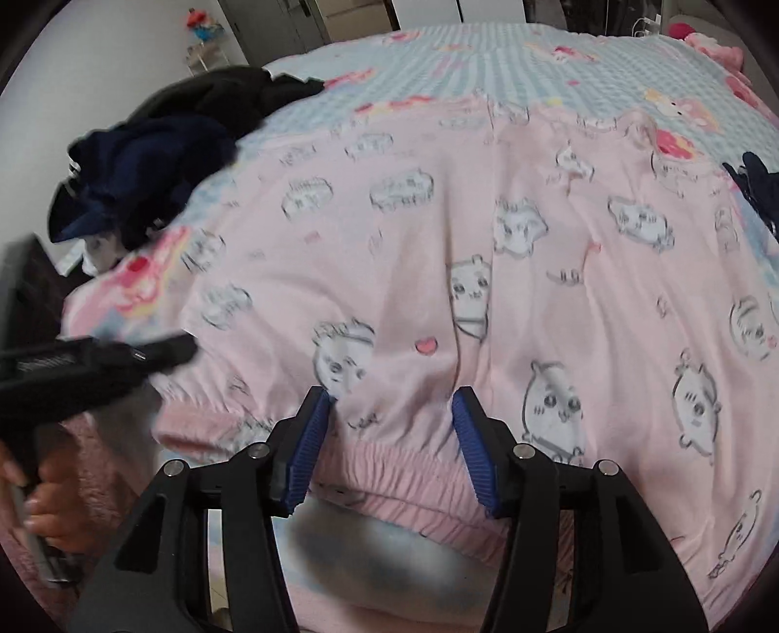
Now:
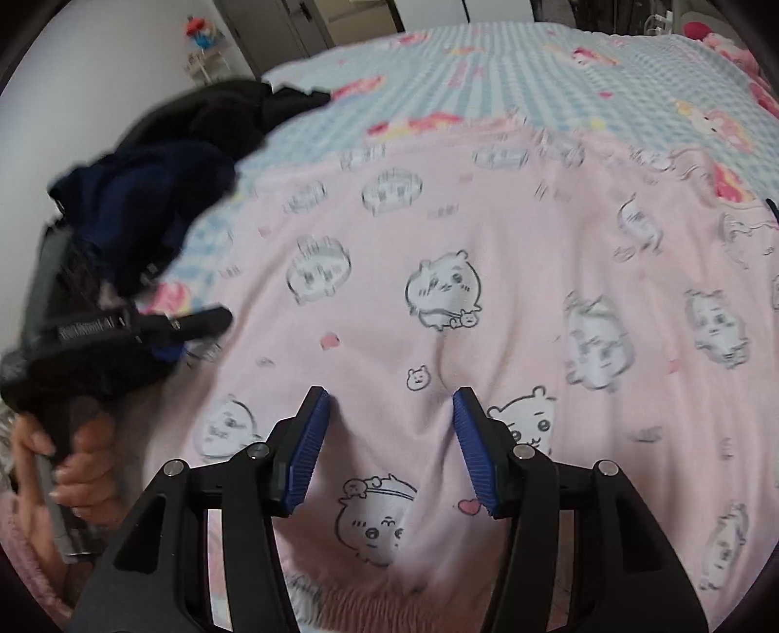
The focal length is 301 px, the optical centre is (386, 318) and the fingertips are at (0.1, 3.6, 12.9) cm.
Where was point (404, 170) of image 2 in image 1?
[380, 131]
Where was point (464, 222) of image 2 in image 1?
[423, 161]
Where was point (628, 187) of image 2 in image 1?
[566, 138]
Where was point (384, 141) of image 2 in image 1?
[367, 116]
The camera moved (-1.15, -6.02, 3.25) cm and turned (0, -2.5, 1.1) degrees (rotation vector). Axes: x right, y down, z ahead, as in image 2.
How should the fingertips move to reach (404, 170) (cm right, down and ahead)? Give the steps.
Match in image 1: (380, 131)
Lens distortion: too large to triangulate
Depth ≈ 21.3 cm
Right of the camera ≈ 1.4 cm
Down from the camera ≈ -11.5 cm
Offset = (right, down, depth) - fingertips = (1.4, -11.5, 21.3) - (0.1, 3.6, 12.9) = (1.3, -15.1, 8.4) cm
Is that point where the fingertips would close? no
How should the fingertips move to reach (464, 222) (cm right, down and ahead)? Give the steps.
Match in image 1: (423, 161)
Lens distortion: too large to triangulate
Depth ≈ 16.1 cm
Right of the camera ≈ 4.4 cm
Down from the camera ≈ -5.4 cm
Offset = (right, down, depth) - fingertips = (4.4, -5.4, 16.1) - (0.1, 3.6, 12.9) = (4.3, -9.0, 3.2) cm
Is that point where the fingertips would close? no
